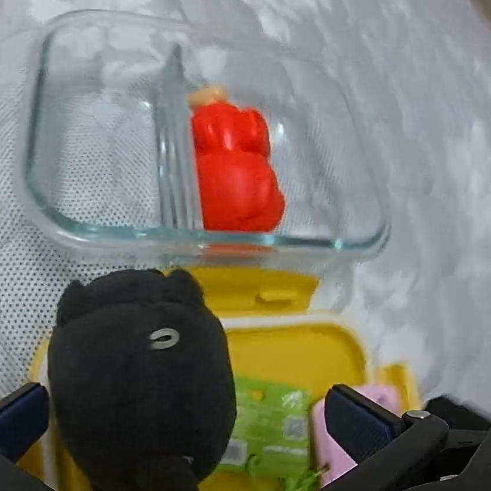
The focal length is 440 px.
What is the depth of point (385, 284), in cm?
27.1
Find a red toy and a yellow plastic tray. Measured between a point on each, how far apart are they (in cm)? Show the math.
Red toy: at (241, 197), depth ~ 20.0 cm
Yellow plastic tray: at (287, 343), depth ~ 23.0 cm
Offset across the image ~ 7.8 cm
Depth offset = 23.0 - 20.0 = 3.0 cm
Distance = sqrt(offset across the image**2 + depth offset**2) = sqrt(7.8**2 + 3.0**2) = 8.4 cm
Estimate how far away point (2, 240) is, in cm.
19.9
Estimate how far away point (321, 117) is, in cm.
30.5
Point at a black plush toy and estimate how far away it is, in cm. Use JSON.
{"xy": [143, 398], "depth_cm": 12.0}
